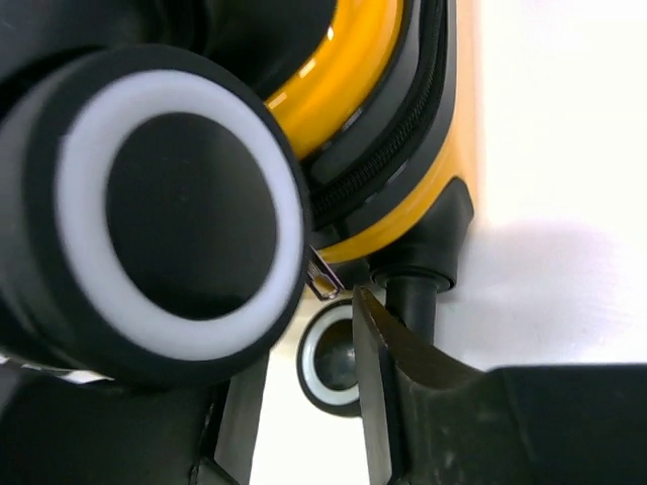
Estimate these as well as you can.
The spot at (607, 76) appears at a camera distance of 0.225 m.
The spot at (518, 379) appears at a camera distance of 0.033 m.
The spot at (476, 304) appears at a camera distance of 0.208 m.
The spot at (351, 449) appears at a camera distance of 0.209 m.
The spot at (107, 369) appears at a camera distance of 0.057 m.
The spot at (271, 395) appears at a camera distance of 0.246 m.
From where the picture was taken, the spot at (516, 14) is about 0.268 m away.
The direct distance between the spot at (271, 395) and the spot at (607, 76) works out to 0.271 m.
